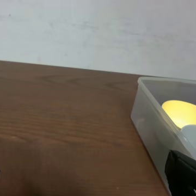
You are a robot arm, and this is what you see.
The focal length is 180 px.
the container at pixel [147, 125] compared to the white wall at pixel [76, 27], nearer:
The container
point [155, 92] camera range:
40 cm
point [167, 150] observed depth:
28 cm
point [78, 66] depth value:
60 cm
